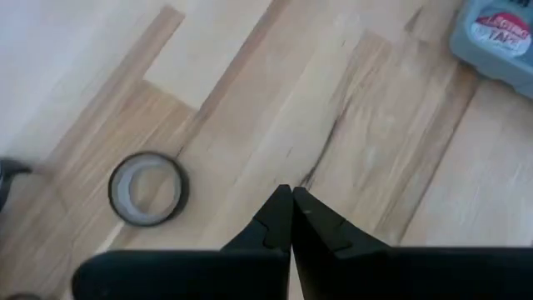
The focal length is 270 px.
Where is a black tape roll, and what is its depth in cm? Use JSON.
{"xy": [143, 161], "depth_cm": 16.6}
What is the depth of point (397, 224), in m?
0.165
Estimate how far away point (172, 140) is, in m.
0.170
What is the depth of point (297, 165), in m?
0.169
